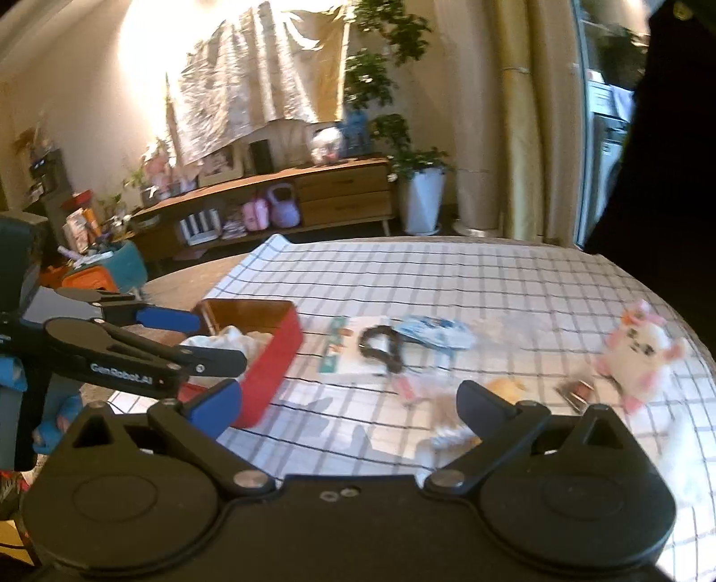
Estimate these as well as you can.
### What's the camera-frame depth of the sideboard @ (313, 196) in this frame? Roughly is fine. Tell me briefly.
6 ft from the camera.

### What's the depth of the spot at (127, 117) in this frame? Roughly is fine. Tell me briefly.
6 ft from the camera.

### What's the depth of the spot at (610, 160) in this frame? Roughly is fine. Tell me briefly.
4 ft from the camera.

